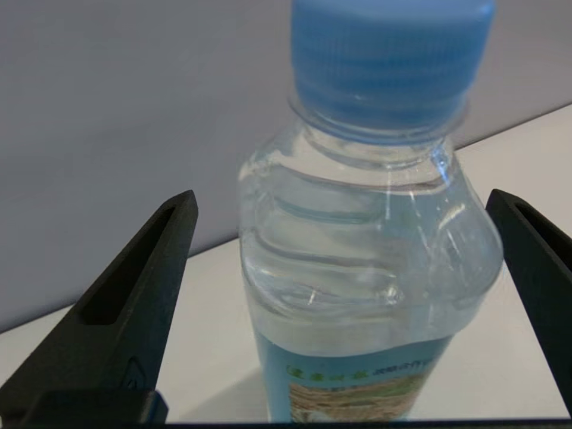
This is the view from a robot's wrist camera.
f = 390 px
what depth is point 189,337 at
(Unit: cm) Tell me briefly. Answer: Looking through the camera, point 189,337 is about 20.7 centimeters away.
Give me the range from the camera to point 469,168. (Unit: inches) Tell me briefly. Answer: Point 469,168 has a depth from the camera of 12.0 inches.
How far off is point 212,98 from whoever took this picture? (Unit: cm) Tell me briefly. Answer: The depth of point 212,98 is 19.0 centimeters.
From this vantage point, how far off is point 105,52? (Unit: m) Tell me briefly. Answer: Point 105,52 is at a depth of 0.157 meters.
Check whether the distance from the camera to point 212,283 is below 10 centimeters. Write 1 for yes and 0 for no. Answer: 0
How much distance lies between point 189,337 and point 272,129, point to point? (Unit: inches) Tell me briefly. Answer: From point 189,337 to point 272,129 it is 4.8 inches.
